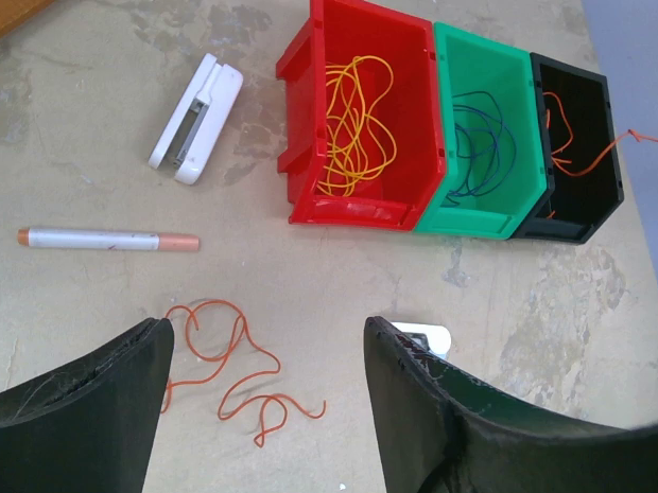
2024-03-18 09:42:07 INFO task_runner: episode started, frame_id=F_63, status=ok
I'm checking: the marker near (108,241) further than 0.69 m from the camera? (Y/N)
N

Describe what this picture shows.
A gripper's two dark fingers reach over a worn surface with a marker, a white stapler, a loose orange cord, a partly hidden white object, and a row of red, green and black bins with cords in them.

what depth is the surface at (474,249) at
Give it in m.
0.498 m

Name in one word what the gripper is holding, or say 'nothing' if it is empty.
Nothing

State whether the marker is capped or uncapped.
The marker is capped.

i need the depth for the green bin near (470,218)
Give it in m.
0.438 m

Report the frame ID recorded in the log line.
The frame ID is F_63.

